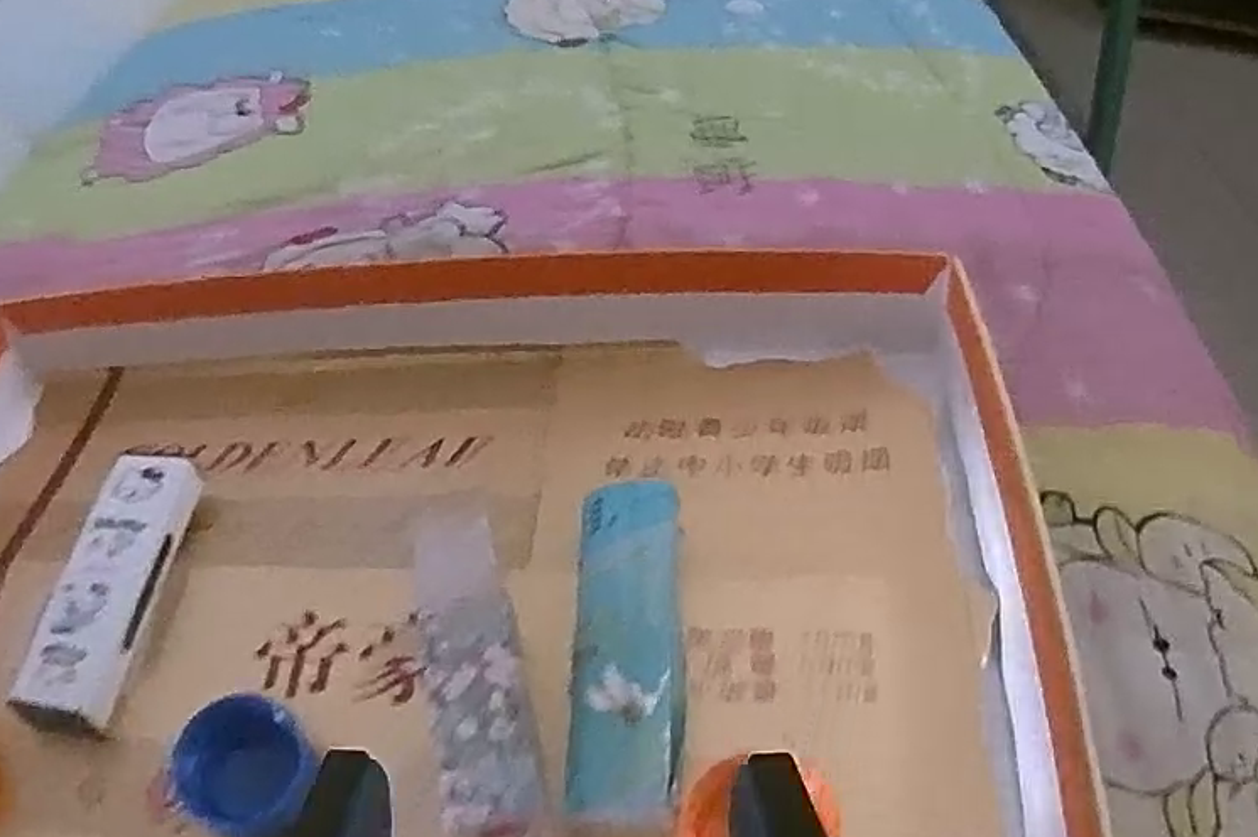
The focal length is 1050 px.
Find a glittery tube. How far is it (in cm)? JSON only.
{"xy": [482, 689], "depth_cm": 20.0}
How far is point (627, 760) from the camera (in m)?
0.197
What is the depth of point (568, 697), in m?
0.213
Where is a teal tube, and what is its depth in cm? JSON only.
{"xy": [630, 664], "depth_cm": 21.0}
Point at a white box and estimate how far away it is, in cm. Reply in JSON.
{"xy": [107, 604], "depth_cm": 23.1}
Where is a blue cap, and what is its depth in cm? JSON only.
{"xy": [242, 768], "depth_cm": 21.0}
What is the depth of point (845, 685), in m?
0.214
